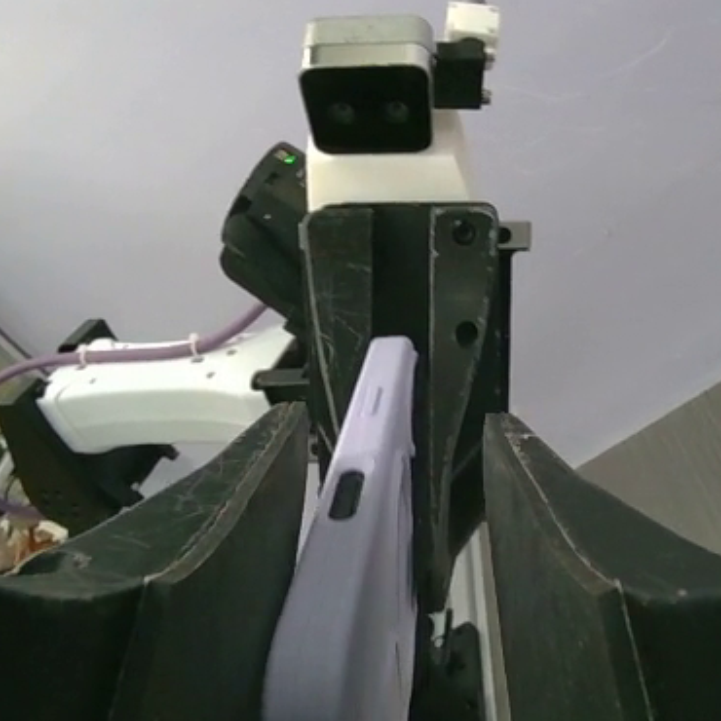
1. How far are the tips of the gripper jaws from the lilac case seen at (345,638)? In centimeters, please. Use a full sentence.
From the fingertips, the distance to the lilac case seen at (345,638) comes to 4.6 cm.
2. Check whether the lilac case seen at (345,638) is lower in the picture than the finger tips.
Yes.
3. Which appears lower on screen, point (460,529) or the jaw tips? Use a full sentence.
Point (460,529) is lower in the image.
